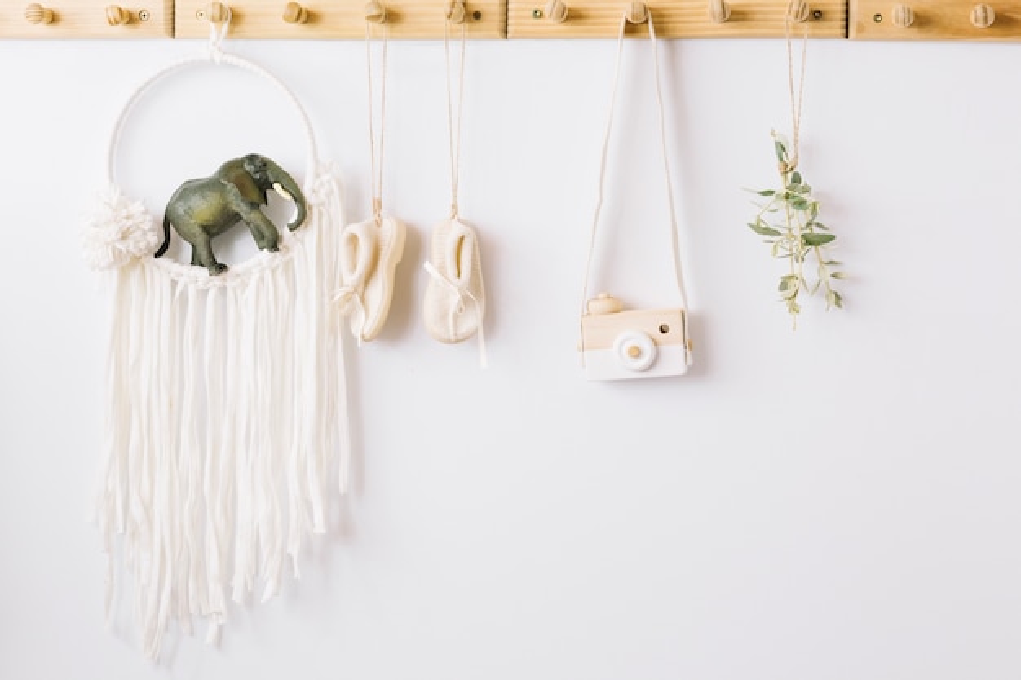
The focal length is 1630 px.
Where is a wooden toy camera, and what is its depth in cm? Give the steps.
Location: (632, 341)
Endpoints: (581, 335), (687, 348)
Span in pixels = √((687 - 581)² + (348 - 335)²) = 107 px
Actual span ≈ 9.0 cm
Depth = focal length × actual span / span in pixels = 1630 × 9.0 / 107 = 137.1 cm
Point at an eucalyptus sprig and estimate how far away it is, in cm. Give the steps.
Location: (796, 235)
Endpoints: (773, 132), (796, 326)
Span in pixels = √((796 - 773)² + (326 - 132)²) = 195 px
Actual span ≈ 16.4 cm
Depth = focal length × actual span / span in pixels = 1630 × 16.4 / 195 = 137.1 cm
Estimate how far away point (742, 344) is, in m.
1.40
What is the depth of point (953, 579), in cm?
138.8
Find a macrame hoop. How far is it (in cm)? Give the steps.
Location: (219, 403)
Endpoints: (209, 638), (243, 61)
Span in pixels = √((243 - 209)² + (638 - 61)²) = 578 px
Actual span ≈ 50.5 cm
Depth = focal length × actual span / span in pixels = 1630 × 50.5 / 578 = 142.4 cm
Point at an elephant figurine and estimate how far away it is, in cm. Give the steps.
Location: (229, 207)
Endpoints: (155, 253), (292, 180)
Span in pixels = √((292 - 155)² + (253 - 180)²) = 155 px
Actual span ≈ 13.3 cm
Depth = focal length × actual span / span in pixels = 1630 × 13.3 / 155 = 139.9 cm
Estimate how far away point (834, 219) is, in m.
1.39
